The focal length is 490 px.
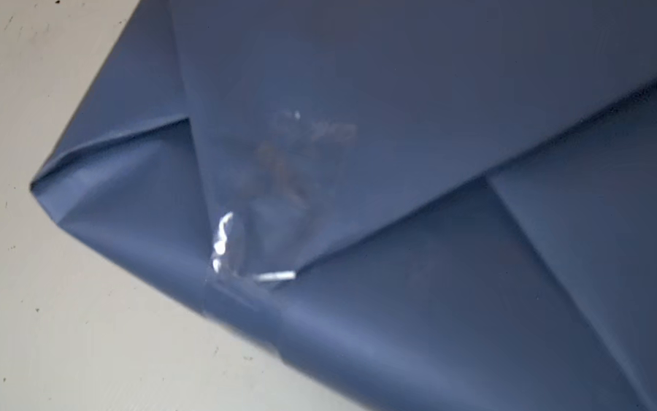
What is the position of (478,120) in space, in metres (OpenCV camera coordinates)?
(0.023, -0.013, 0.087)

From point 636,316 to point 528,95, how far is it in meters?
0.034

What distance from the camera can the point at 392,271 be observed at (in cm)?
8.2

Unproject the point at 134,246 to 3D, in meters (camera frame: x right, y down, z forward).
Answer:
(-0.042, 0.008, 0.101)

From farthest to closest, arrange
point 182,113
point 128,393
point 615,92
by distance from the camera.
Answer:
point 128,393 > point 182,113 > point 615,92

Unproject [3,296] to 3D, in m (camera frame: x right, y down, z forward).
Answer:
(-0.217, 0.056, 0.289)

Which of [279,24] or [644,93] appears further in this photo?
[279,24]

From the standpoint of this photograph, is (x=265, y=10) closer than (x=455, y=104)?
No

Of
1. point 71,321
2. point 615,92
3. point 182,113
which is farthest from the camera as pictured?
point 71,321

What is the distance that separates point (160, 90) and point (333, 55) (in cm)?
4.1

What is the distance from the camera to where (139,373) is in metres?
0.240

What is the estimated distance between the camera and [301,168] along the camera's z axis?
0.091m

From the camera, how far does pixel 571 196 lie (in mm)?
79

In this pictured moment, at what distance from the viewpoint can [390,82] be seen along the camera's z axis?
0.311 ft

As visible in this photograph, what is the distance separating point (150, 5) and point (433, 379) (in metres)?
0.108

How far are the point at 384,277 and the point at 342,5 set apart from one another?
5.6cm

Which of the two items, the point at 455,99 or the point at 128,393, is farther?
the point at 128,393

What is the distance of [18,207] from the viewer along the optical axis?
313mm

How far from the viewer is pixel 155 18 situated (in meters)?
0.122

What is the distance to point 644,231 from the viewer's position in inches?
2.97

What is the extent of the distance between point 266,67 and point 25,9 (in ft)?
1.320

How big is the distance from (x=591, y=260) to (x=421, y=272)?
22 millimetres

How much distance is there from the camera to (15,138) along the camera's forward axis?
339 mm
